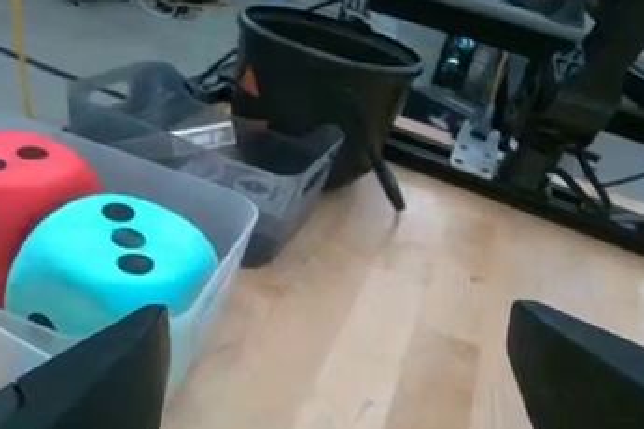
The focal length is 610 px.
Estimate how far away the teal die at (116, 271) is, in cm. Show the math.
Actual size ~ 8.4 cm
Edge pixels: (28, 235), (192, 303)
Size in pixels = sqrt((192 - 28)**2 + (303 - 235)**2) = 178 px
Depth = focal length * actual size / size in pixels = 610 * 8.4 / 178 = 28.8 cm
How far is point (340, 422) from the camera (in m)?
0.34
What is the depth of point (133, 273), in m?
0.28
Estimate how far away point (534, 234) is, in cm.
61.8
